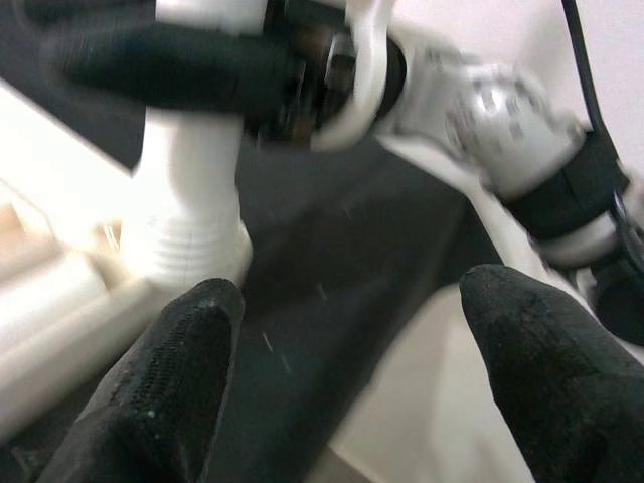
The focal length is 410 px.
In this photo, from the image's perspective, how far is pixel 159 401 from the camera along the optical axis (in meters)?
0.06

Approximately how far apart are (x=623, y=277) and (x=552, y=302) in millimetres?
186

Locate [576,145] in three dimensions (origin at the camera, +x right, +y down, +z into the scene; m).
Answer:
(0.125, -0.050, 0.208)

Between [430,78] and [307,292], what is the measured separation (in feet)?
0.46

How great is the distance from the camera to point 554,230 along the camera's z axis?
0.754 ft

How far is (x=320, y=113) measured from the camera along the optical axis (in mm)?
149

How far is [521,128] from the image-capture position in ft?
0.66

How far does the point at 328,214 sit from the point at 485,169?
0.13m

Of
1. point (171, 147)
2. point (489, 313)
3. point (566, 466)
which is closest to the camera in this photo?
point (566, 466)

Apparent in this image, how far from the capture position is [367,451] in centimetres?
82.5

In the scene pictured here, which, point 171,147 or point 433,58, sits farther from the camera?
point 433,58

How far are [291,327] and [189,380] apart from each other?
172mm

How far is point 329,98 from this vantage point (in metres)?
0.14

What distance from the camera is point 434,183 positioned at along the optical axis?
41.0 cm

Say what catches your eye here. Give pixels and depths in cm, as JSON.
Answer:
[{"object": "leg", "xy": [191, 217], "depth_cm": 17.4}]

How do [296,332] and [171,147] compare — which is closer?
[171,147]

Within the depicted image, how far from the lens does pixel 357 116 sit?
0.15m

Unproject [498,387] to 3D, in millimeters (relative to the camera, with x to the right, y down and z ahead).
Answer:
(33, 29, 81)
